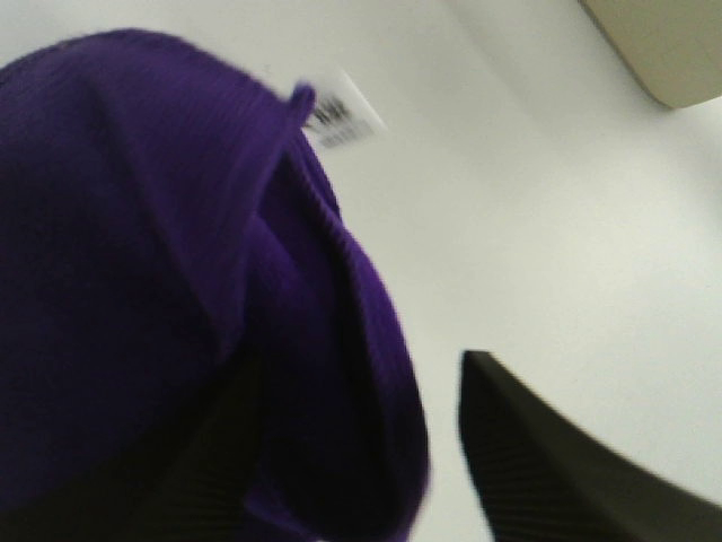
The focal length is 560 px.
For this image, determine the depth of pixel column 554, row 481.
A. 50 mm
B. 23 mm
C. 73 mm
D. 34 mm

C

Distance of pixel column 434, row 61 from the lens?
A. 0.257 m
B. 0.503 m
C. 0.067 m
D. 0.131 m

A

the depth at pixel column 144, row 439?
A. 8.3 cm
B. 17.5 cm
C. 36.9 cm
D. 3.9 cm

A

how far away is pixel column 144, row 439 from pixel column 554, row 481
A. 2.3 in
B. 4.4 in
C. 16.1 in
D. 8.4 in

A

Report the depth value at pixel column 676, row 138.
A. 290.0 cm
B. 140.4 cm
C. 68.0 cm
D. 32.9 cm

D

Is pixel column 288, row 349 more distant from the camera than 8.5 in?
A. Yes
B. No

B

